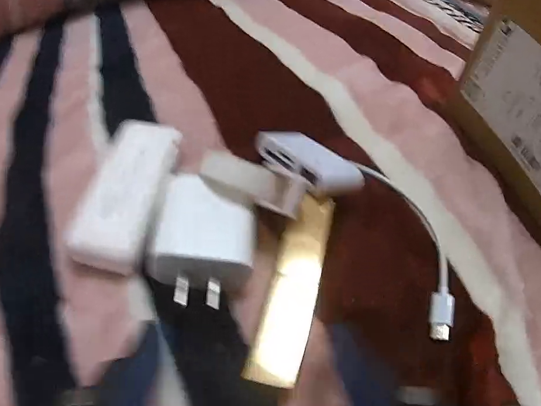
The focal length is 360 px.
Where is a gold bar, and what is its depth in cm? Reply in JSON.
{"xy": [276, 355], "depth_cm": 12.3}
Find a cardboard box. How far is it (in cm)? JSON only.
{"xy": [540, 107], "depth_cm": 15.6}
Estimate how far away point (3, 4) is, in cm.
29.0
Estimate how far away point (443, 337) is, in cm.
13.7
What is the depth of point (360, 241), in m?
0.166
